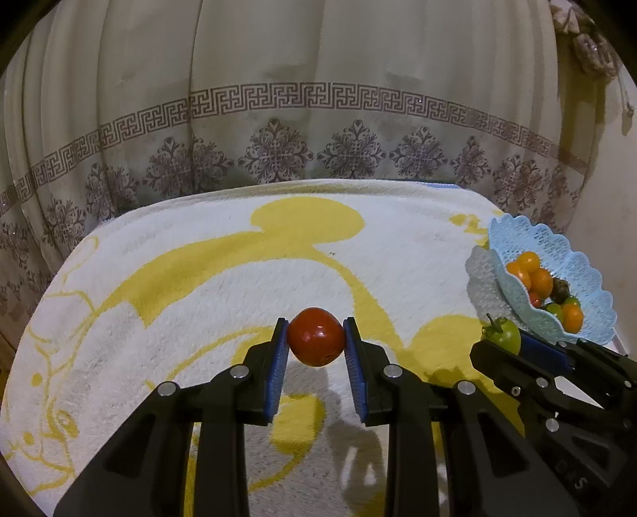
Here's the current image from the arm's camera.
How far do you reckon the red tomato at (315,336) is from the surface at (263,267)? approximately 15.8cm
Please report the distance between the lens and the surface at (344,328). approximately 11.4cm
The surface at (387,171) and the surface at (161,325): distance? approximately 50.0cm
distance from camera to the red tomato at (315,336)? approximately 10.5cm
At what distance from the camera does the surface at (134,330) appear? approximately 17.4cm
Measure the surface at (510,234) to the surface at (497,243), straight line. approximately 4.0cm
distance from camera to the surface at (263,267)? approximately 25.1cm
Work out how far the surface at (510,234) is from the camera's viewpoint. approximately 25.2cm
